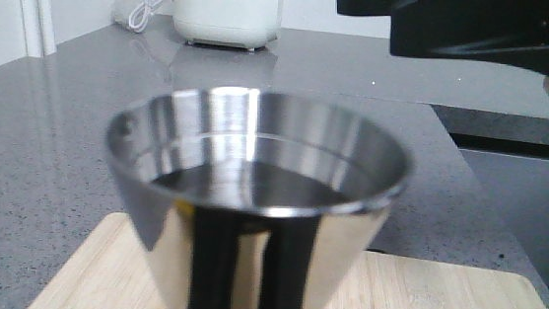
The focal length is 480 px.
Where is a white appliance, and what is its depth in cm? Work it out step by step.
Location: (239, 24)
Edges: (174, 25), (279, 25)
Span in pixels = 279 − 174 = 105 px
Actual span ≈ 20.0 cm
Distance = focal length × actual span ÷ span in pixels = 480 × 20.0 ÷ 105 = 91.4 cm
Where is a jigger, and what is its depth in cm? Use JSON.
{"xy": [256, 192], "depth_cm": 9.2}
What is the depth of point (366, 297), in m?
0.28
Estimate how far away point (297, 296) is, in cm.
7.1
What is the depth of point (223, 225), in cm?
5.9
